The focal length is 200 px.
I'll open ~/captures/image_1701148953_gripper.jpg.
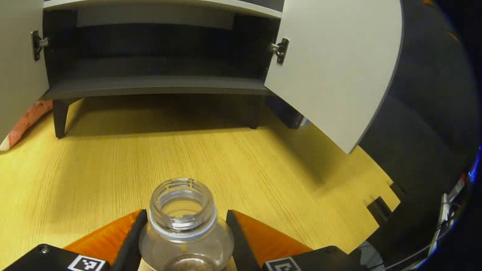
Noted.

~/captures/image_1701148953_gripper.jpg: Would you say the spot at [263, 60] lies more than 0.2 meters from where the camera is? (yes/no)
Yes
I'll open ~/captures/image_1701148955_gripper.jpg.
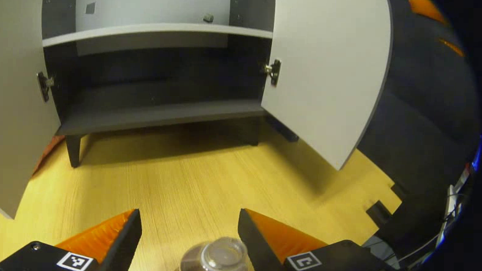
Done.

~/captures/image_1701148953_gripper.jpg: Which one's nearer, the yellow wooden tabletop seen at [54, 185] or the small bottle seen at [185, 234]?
The small bottle
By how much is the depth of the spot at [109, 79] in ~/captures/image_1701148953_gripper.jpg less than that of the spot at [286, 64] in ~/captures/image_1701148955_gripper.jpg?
0.064 meters
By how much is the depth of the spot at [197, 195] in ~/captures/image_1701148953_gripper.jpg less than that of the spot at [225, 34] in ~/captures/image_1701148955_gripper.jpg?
0.440 meters
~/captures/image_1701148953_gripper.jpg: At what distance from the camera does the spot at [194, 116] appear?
0.454 meters
